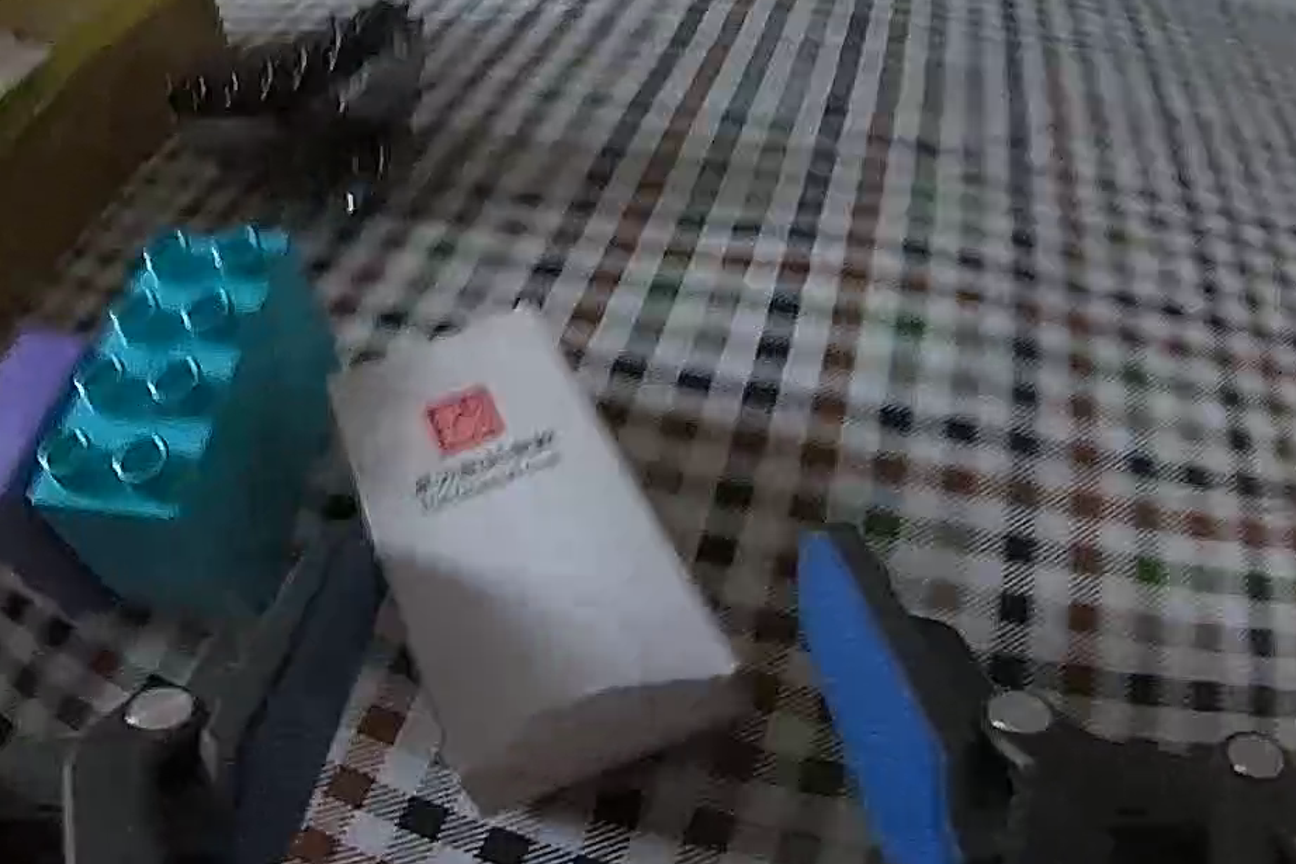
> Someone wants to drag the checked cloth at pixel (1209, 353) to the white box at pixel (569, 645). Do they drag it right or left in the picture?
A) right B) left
B
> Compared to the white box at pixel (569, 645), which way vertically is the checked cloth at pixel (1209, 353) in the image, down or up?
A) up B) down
A
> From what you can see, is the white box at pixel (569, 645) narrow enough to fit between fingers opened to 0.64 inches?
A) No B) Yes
A
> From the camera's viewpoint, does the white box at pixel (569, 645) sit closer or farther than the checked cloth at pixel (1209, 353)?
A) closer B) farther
A
